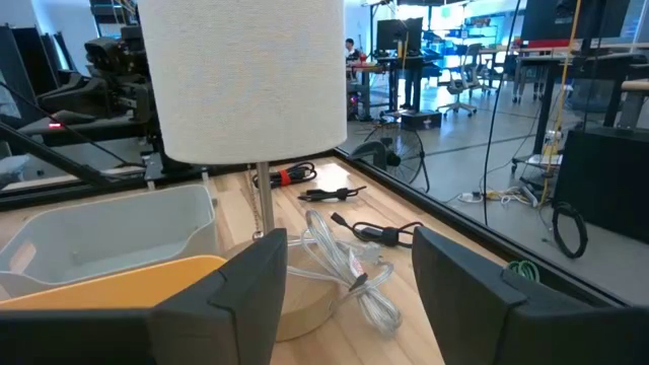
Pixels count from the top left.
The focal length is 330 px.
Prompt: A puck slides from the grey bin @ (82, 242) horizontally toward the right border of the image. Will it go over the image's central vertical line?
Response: yes

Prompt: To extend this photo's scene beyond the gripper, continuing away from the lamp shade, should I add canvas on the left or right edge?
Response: right

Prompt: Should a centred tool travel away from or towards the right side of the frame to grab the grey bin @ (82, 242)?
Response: away from

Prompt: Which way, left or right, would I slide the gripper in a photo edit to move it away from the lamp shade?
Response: right

